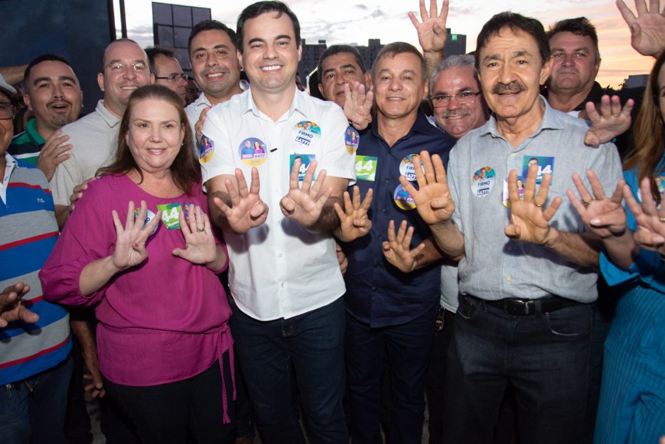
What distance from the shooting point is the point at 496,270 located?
2.08m

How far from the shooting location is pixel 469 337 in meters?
2.16

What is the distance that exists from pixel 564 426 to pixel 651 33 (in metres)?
2.09

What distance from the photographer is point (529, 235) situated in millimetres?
1787

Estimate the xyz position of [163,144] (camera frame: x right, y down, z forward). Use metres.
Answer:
(-0.82, -0.38, 2.16)

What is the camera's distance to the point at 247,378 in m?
2.36

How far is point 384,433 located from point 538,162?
6.98 ft

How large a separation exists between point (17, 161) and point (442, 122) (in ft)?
8.02

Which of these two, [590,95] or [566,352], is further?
[590,95]

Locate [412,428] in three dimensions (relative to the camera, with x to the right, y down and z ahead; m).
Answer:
(0.47, 1.23, 2.64)

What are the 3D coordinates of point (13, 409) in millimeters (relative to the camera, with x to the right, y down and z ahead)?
(-1466, 859, 2033)

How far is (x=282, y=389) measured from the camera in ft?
7.79

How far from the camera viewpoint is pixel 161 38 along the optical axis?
10695 mm

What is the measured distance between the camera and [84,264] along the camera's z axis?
77.9 inches

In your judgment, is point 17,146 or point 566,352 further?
point 17,146

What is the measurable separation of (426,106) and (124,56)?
2.41m

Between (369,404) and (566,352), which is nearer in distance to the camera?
(566,352)

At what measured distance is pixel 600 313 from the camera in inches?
104

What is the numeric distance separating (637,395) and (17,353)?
2.64 m

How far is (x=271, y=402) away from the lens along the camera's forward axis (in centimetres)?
235

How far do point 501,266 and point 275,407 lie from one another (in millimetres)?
1377
